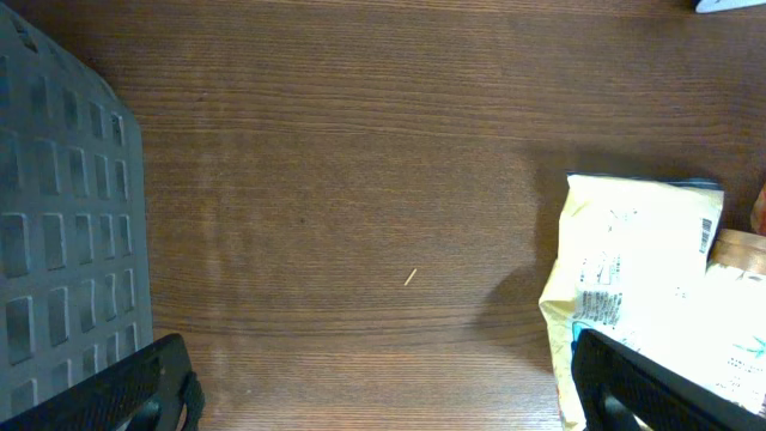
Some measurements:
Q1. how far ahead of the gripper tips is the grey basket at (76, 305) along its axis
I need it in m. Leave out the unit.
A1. 0.090

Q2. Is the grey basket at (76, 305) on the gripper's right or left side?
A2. left

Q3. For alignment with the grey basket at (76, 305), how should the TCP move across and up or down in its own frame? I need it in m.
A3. left 0.162 and down 0.059

